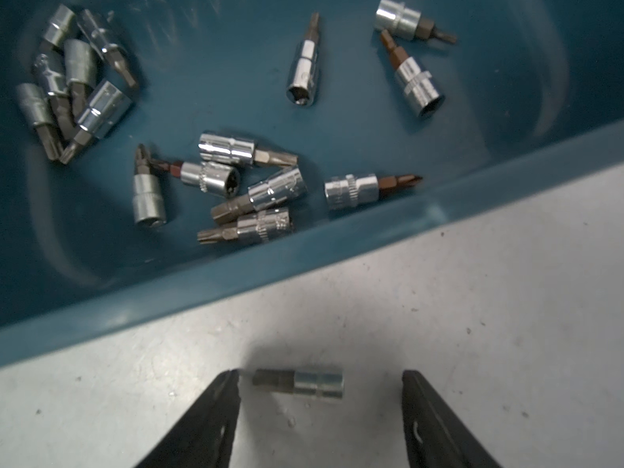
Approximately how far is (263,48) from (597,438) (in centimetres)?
19.1

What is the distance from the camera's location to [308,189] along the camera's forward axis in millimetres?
110

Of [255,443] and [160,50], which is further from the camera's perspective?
[160,50]

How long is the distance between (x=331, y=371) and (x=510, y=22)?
0.154m

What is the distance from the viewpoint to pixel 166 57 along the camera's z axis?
0.418 ft

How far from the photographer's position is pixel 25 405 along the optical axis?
0.359ft

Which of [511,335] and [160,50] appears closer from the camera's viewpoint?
[511,335]

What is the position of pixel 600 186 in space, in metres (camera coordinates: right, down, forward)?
(0.113, -0.017, 0.100)

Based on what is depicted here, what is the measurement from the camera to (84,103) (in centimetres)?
12.2

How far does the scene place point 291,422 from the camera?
0.099m

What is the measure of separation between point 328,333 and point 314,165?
63 millimetres

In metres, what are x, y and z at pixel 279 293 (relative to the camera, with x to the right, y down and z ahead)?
(-0.013, 0.022, 0.107)

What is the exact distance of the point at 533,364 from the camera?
0.093 m

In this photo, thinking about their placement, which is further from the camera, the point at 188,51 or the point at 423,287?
the point at 188,51

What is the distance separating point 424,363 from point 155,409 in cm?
10.4

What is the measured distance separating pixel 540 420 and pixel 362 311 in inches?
2.77

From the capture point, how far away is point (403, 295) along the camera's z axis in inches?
4.00

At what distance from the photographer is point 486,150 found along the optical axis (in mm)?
103

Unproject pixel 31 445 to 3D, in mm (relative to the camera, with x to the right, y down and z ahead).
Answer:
(-108, 76, 107)

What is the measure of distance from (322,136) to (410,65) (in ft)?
0.140

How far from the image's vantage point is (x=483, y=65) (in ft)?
0.358
